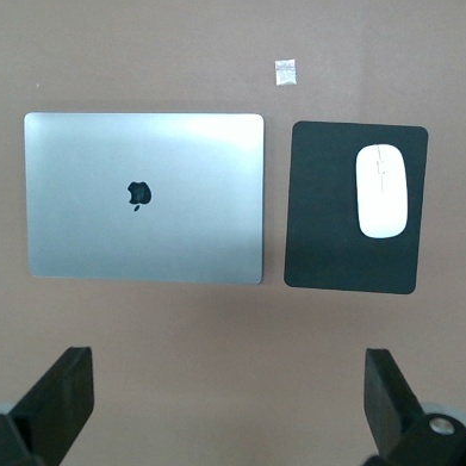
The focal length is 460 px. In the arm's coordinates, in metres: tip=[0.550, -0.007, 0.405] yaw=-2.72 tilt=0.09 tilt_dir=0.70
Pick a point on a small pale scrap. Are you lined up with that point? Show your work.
Small pale scrap: at (285, 67)
Going straight down, the gripper lands at: (280, 197)
Gap right in the image ≈ 0.009 m
Gap up in the image ≈ 0.158 m
Image right, in the arm's axes = (cos(yaw), sin(yaw)) = (cos(-2.72), sin(-2.72)) = (-0.912, -0.409)
Image up, in the arm's axes = (-sin(yaw), cos(yaw)) = (0.409, -0.912)
Move = gap right * image right + gap up * image up = 0.009 * (-0.912, -0.409) + 0.158 * (0.409, -0.912) = (0.056, -0.148) m
Target = tip + move = (0.550, -0.007) + (0.056, -0.148) = (0.606, -0.155) m
Distance to move = sqrt(0.056^2 + (-0.148)^2) = 0.158 m
Lined up (within 0.02 m)? 0.158 >= 0.02, so no
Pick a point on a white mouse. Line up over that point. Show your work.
White mouse: at (380, 168)
Going straight down, the gripper lands at: (280, 197)
Gap right in the image ≈ 0.119 m
Gap up in the image ≈ 0.035 m
Image right, in the arm's axes = (cos(yaw), sin(yaw)) = (cos(-2.72), sin(-2.72)) = (-0.912, -0.409)
Image up, in the arm's axes = (-sin(yaw), cos(yaw)) = (0.409, -0.912)
Move = gap right * image right + gap up * image up = 0.119 * (-0.912, -0.409) + 0.035 * (0.409, -0.912) = (-0.094, -0.081) m
Target = tip + move = (0.550, -0.007) + (-0.094, -0.081) = (0.456, -0.088) m
Distance to move = sqrt((-0.094)^2 + (-0.081)^2) = 0.124 m
Lined up already (within 0.02 m)? 0.124 >= 0.02, so no
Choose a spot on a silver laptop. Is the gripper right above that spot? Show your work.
Silver laptop: at (140, 197)
Going straight down, the gripper lands at: (280, 197)
Gap right in the image ≈ -0.175 m
Gap up in the image ≈ 0.004 m
Image right, in the arm's axes = (cos(yaw), sin(yaw)) = (cos(-2.72), sin(-2.72)) = (-0.912, -0.409)
Image up, in the arm's axes = (-sin(yaw), cos(yaw)) = (0.409, -0.912)
Move = gap right * image right + gap up * image up = -0.175 * (-0.912, -0.409) + 0.004 * (0.409, -0.912) = (0.161, 0.068) m
Target = tip + move = (0.550, -0.007) + (0.161, 0.068) = (0.711, 0.061) m
Distance to move = sqrt(0.161^2 + 0.068^2) = 0.175 m
Lined up (within 0.02 m)? 0.175 >= 0.02, so no
